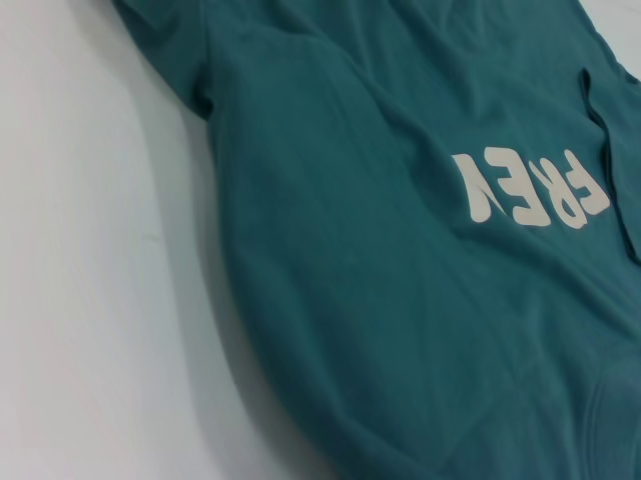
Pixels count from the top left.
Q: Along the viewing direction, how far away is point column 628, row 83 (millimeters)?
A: 529 mm
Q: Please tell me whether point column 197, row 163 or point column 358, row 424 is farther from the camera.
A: point column 197, row 163
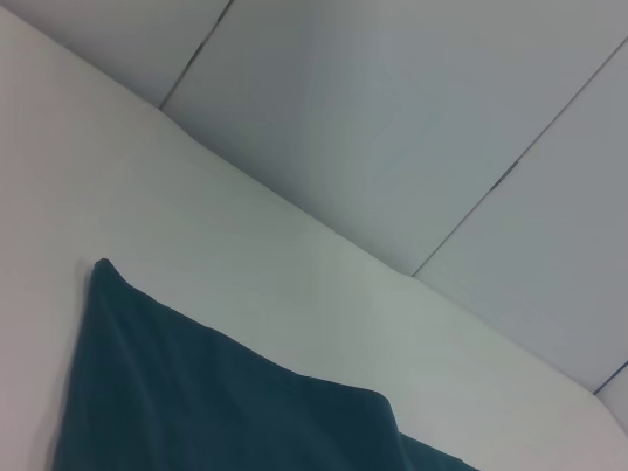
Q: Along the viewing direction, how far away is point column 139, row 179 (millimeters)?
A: 620 mm
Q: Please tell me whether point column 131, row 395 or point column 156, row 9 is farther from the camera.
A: point column 156, row 9
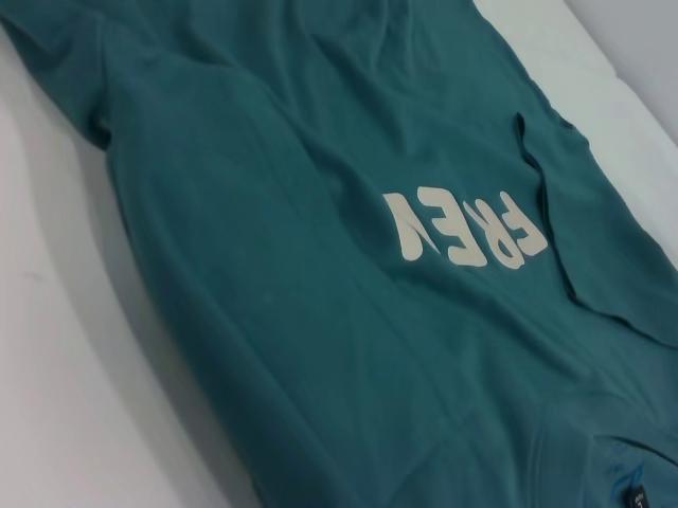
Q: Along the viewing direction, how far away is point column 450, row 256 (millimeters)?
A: 349 mm
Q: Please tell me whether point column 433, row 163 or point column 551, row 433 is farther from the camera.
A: point column 433, row 163
